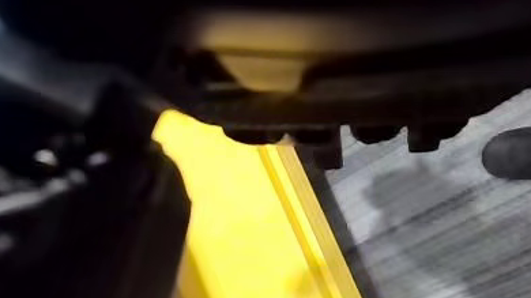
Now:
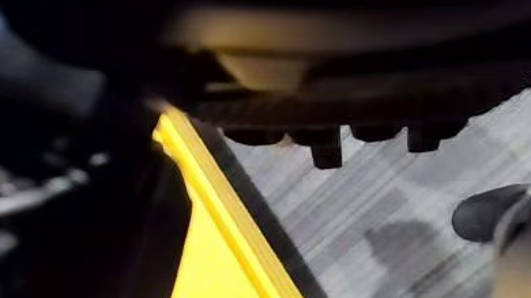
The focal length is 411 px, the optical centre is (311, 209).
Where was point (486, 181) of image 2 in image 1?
[528, 116]
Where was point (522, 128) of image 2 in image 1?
out of view
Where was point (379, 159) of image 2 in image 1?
hidden
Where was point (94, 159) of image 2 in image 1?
on the gripper
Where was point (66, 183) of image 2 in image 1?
on the gripper
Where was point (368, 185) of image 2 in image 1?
hidden
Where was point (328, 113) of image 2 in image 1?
on the gripper
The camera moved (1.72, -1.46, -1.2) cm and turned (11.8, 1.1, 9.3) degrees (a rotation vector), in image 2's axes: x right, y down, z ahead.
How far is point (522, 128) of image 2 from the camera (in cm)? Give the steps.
In image 1: out of view, so can't triangulate
Depth by eye ≈ 58.1 cm
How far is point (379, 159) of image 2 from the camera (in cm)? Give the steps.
In image 1: hidden, so can't triangulate
Depth by eye ≈ 64.3 cm
